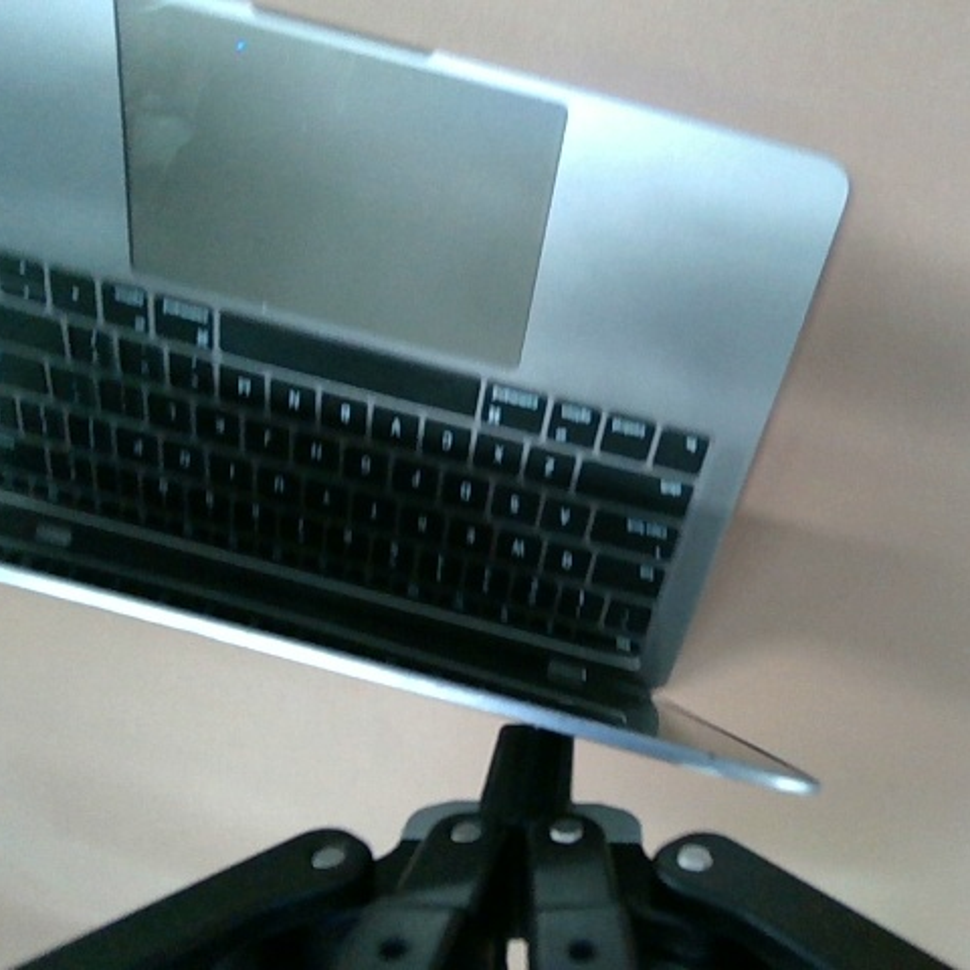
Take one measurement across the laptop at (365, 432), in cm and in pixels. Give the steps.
Actual span ~ 20.4 cm
Edges: (306, 661), (463, 58)
Apparent span = sqrt((463 - 306)**2 + (661 - 58)**2) = 623 px
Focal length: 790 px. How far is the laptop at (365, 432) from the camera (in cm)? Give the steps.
Depth = focal length * actual span / apparent span = 790 * 20.4 / 623 = 25.9 cm
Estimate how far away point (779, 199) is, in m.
0.231
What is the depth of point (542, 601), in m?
0.307
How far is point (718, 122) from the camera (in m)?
0.229
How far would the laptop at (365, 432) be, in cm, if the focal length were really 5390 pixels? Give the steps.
Depth = focal length * actual span / apparent span = 5390 * 20.4 / 623 = 176.5 cm
